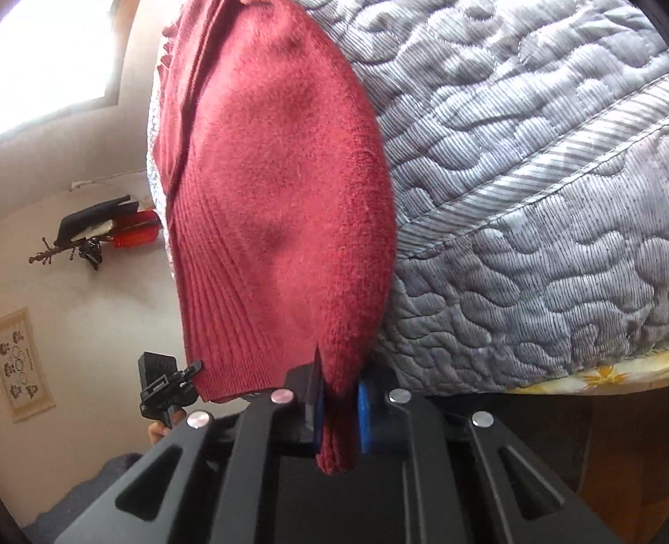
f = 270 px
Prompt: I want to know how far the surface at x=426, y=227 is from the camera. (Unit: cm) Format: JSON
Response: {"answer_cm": 12.7}

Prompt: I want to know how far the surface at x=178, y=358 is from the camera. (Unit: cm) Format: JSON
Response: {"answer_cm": 194.1}

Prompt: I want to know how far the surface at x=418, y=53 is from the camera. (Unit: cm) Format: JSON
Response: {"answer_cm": 8.6}

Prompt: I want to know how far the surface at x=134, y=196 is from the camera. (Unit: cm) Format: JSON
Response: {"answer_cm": 203.6}

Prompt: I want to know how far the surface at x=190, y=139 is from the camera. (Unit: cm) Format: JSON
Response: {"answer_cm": 30.4}

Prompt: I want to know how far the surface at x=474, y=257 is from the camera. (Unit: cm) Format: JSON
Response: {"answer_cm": 11.7}

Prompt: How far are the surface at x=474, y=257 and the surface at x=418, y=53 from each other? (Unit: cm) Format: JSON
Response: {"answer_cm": 9.9}

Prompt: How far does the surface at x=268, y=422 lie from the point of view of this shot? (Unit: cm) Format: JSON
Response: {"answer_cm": 6.2}

